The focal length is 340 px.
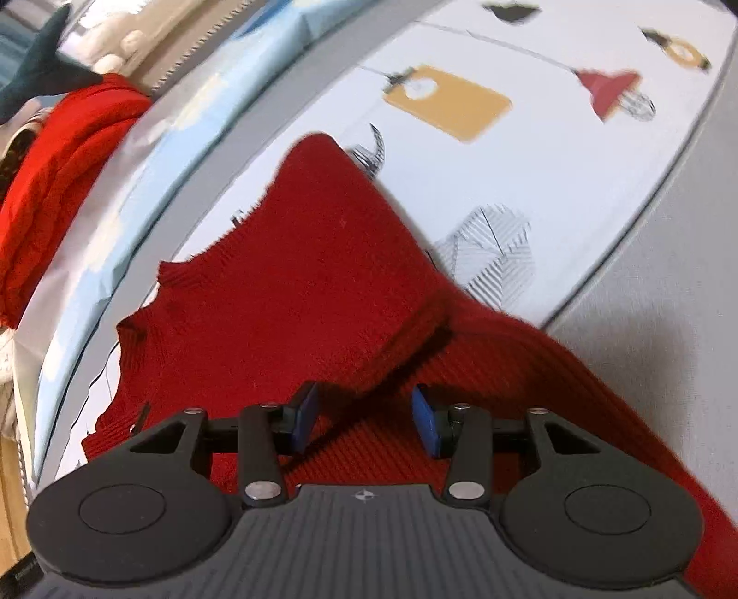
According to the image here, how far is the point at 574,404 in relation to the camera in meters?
0.115

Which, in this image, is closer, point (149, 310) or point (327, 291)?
point (327, 291)

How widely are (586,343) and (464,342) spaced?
72 millimetres

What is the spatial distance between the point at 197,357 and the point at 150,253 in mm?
250

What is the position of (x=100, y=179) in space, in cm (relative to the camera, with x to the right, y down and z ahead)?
(-45.3, -22.3, 42.5)

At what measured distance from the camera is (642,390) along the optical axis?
0.423 ft

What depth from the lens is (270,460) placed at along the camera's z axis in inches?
2.66

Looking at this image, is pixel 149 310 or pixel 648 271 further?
pixel 149 310

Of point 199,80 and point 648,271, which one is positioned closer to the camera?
point 648,271

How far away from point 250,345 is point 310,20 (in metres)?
0.423

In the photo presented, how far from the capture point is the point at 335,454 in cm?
14.5

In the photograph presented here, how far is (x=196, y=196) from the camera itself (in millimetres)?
355

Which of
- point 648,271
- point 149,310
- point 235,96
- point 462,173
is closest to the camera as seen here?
point 648,271

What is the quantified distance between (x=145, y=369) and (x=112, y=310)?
0.205 m

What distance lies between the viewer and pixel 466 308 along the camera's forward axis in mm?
144

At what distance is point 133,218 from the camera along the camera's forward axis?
0.408m

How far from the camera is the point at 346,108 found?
0.279 m

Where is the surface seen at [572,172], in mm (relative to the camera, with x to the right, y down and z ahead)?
(127, -86, 173)

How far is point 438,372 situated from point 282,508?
10.1 cm

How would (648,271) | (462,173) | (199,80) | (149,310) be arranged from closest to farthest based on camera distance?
(648,271)
(462,173)
(149,310)
(199,80)

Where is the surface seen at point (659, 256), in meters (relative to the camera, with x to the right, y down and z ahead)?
(0.162, -0.030, 0.137)

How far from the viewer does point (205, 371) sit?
20.8cm

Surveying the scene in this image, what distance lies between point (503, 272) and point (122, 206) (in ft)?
1.835
